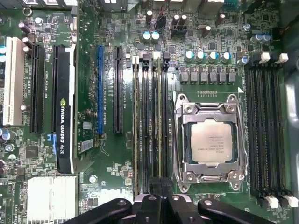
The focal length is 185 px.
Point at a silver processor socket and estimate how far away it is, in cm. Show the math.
Location: (210, 140)
Edge pixels: (211, 118), (211, 164)
Size in pixels = 164 − 118 = 46 px
Physical size ≈ 4.7 cm
Depth = focal length × physical size / size in pixels = 185 × 4.7 / 46 = 18.9 cm
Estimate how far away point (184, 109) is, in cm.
19.2
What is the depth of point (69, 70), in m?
0.124
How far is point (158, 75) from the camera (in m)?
0.194
